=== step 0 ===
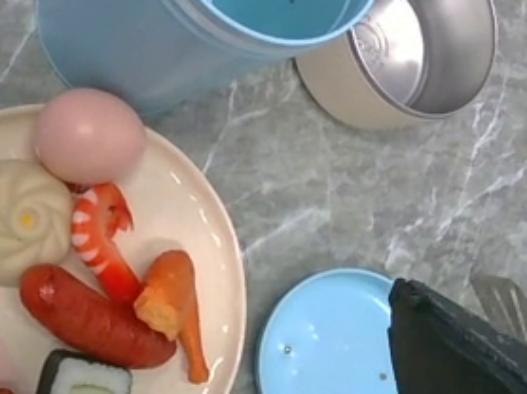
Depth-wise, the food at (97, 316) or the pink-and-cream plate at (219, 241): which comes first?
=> The food
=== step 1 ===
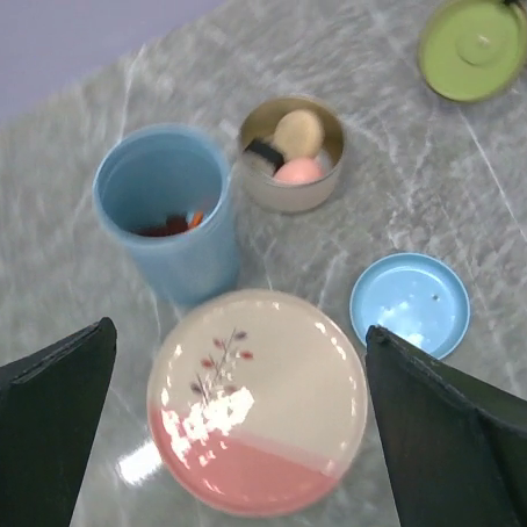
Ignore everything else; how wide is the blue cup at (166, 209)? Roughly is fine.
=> 95 mm
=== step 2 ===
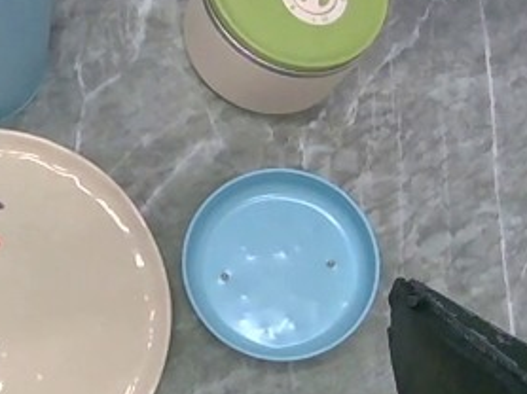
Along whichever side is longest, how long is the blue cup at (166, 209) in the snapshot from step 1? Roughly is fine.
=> 179 mm
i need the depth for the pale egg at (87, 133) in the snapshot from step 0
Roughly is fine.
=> 350 mm
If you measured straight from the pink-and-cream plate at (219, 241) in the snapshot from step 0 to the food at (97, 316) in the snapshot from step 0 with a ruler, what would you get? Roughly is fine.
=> 96 mm
